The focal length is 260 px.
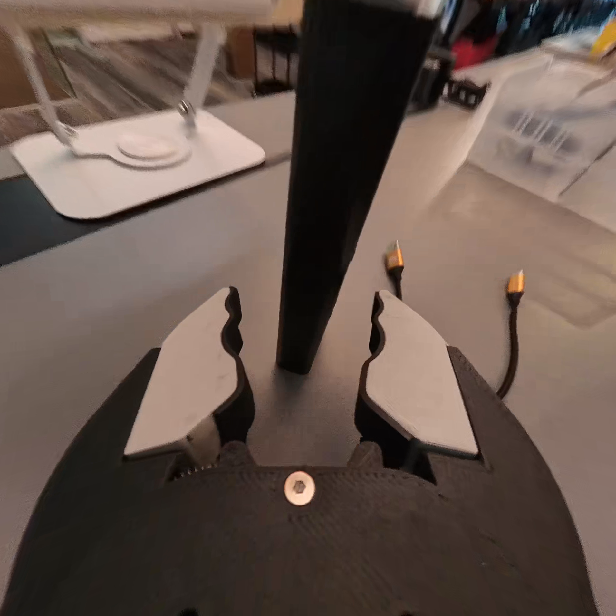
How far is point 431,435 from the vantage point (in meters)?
0.063

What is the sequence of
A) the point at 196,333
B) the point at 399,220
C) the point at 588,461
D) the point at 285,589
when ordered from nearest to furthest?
the point at 285,589
the point at 196,333
the point at 588,461
the point at 399,220

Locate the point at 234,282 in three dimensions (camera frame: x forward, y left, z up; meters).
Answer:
(0.210, 0.059, 0.021)

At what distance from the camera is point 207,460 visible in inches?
2.65

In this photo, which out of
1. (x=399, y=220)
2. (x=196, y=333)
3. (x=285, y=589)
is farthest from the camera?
(x=399, y=220)

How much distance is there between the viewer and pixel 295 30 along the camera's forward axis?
1.877 m

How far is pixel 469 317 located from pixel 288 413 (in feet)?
0.563

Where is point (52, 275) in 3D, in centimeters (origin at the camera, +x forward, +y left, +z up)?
(19.3, 19.0, 2.4)

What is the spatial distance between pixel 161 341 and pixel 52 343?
6.4 centimetres

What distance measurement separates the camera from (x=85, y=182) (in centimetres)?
25.0

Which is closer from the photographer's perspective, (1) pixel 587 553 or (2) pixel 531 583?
(2) pixel 531 583

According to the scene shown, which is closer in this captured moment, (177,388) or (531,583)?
(531,583)

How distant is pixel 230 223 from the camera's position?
0.817 feet

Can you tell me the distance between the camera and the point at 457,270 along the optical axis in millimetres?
252

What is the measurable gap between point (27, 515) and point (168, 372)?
0.122 metres

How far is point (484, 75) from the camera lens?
0.793 meters

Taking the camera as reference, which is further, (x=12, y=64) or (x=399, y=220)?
(x=12, y=64)

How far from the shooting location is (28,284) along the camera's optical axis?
18.6 centimetres

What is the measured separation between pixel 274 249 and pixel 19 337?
0.603 feet

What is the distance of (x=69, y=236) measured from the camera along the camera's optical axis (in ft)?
0.707

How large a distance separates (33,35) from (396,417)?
9.350ft

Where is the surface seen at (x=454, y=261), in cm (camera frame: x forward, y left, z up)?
(25.9, -14.6, 4.7)

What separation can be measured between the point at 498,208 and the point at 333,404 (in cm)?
33.4
